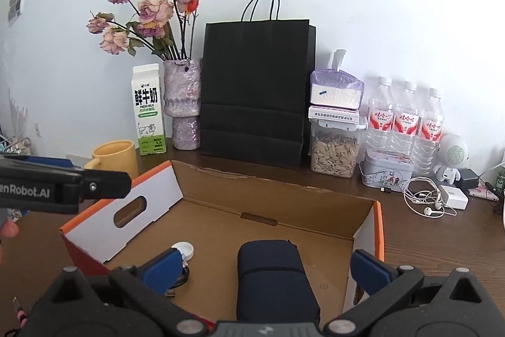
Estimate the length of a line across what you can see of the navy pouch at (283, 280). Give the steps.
Physical size ≈ 7.1 cm
Endpoints: (237, 280), (308, 281)
Size in pixels = √((308 - 237)² + (281 - 280)²) = 71 px
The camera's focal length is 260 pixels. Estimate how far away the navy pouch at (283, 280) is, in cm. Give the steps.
Depth = focal length × physical size / size in pixels = 260 × 7.1 / 71 = 26.0 cm
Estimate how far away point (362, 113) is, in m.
0.558
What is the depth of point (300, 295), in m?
0.225
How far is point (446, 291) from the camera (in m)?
0.063
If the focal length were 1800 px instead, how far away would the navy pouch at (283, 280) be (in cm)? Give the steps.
Depth = focal length × physical size / size in pixels = 1800 × 7.1 / 71 = 180.0 cm
